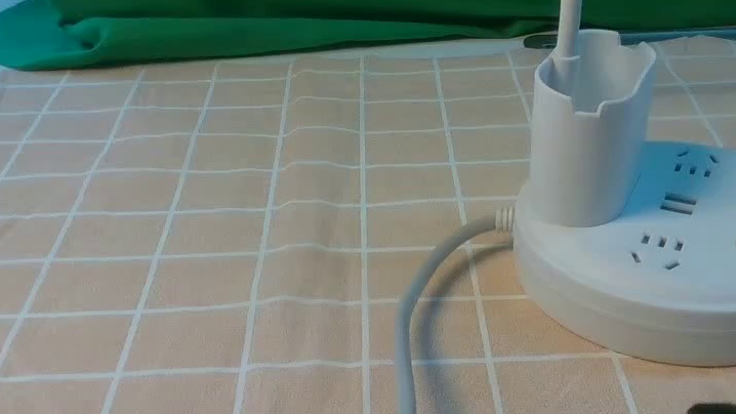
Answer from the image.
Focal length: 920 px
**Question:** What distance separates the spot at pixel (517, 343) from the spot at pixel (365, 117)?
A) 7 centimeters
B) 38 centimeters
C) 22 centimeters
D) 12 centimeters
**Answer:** C)

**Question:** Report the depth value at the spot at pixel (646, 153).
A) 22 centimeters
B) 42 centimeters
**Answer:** B)

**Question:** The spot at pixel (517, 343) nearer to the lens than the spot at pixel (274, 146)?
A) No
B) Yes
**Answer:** B)

